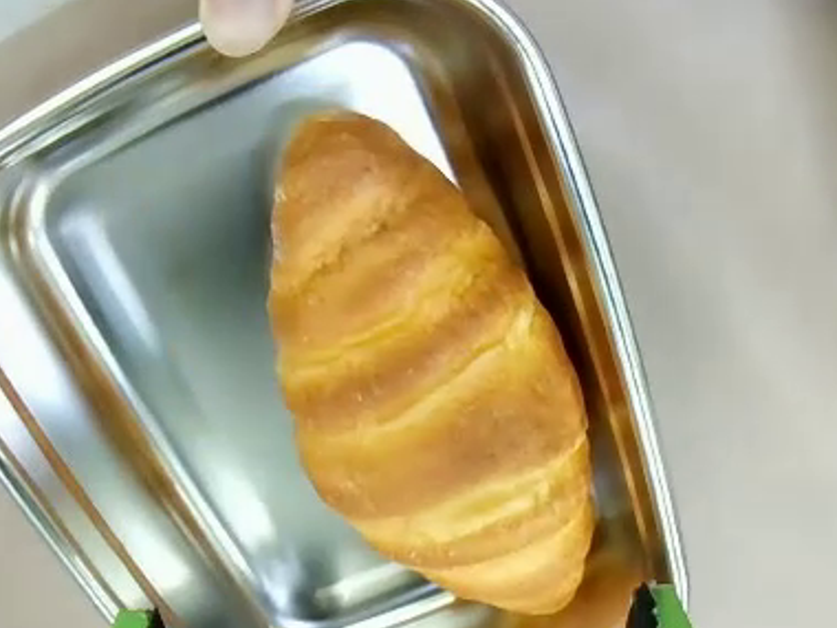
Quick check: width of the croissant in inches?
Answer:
approx. 2.4in
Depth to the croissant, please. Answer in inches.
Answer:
approx. 6.5in
